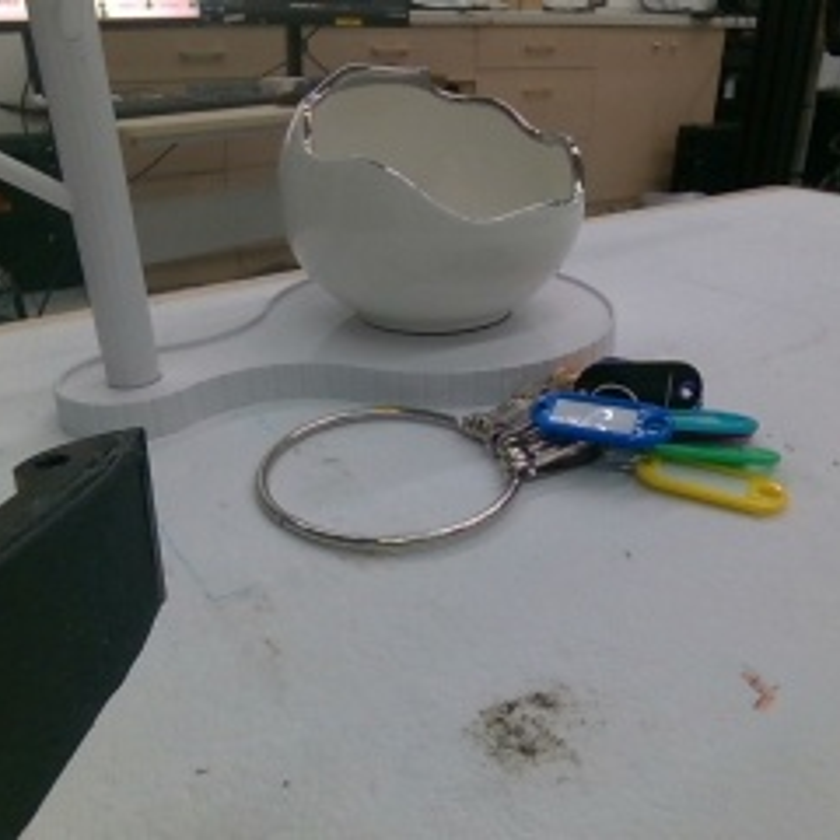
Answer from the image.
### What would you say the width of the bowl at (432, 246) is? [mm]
123mm

